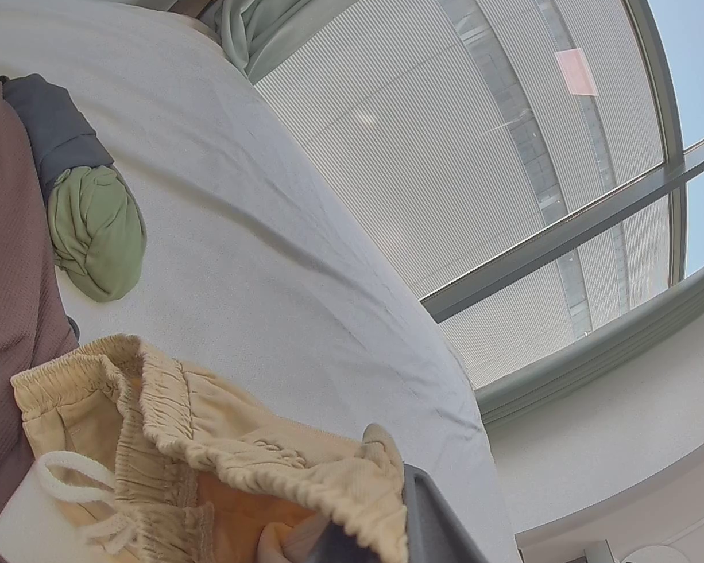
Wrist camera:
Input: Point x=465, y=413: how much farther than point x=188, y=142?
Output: 581 mm
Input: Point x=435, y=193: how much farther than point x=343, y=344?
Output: 732 mm
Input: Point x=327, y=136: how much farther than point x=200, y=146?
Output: 682 mm
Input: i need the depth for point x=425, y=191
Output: 1276 mm
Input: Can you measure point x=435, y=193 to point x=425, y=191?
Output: 49 mm
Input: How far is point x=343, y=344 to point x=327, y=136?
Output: 936 mm
